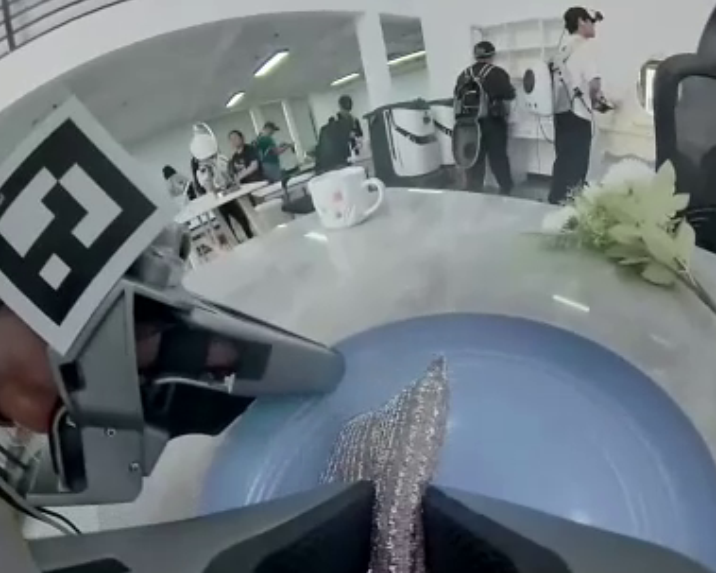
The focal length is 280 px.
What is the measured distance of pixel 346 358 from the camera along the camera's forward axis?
0.616 feet

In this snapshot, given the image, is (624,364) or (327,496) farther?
(624,364)

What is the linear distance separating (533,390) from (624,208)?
264mm

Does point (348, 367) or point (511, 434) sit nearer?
point (511, 434)

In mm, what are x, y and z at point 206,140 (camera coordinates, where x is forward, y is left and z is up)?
(1438, 802, 788)

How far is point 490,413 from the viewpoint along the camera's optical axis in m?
0.145

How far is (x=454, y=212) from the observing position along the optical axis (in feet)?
1.554

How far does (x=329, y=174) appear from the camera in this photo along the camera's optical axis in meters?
0.533

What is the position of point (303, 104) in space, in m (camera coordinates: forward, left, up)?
(4.376, 0.906, 2.891)

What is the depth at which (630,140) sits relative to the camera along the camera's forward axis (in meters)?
1.972

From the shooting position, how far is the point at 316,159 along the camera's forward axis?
2.484 meters

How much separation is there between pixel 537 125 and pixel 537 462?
3.808m

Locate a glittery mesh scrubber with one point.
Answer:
(397,449)

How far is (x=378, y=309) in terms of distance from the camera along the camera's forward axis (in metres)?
0.279

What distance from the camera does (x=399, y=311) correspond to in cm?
26.8

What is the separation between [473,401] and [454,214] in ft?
1.245

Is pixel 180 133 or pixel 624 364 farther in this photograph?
pixel 180 133

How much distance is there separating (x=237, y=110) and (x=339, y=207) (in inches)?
193.19
